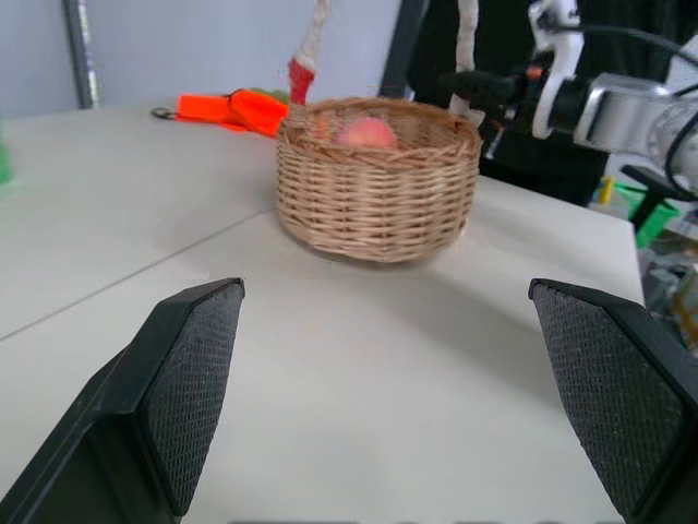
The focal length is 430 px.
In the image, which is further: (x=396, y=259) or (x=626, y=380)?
(x=396, y=259)

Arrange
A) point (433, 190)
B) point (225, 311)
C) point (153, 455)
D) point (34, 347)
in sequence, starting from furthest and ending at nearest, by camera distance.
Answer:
point (433, 190), point (34, 347), point (225, 311), point (153, 455)

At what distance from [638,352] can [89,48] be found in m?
1.080

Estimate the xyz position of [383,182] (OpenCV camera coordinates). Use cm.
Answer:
(2.7, -6.2, 33.5)

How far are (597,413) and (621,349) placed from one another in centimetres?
1.5

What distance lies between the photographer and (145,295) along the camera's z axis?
1.014ft

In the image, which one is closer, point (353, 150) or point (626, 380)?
point (626, 380)

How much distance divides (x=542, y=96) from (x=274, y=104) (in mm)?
458

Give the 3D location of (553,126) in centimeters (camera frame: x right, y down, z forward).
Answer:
(18.1, -12.1, 38.0)

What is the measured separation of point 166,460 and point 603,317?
0.245 feet

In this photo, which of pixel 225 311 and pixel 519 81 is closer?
pixel 225 311

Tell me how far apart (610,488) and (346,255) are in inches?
12.08

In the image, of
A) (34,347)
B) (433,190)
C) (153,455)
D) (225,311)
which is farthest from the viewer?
(433,190)

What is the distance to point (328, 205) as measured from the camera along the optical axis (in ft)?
1.158

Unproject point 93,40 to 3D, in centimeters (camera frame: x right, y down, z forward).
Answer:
(-51.9, -45.1, 86.7)

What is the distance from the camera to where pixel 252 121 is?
69.7 cm

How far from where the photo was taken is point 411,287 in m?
0.370

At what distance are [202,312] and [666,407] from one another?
0.074 meters

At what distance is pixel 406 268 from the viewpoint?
0.395 meters

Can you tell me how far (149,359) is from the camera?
0.064 meters

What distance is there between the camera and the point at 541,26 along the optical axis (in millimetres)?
374

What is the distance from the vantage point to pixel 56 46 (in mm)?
820

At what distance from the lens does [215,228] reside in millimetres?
402
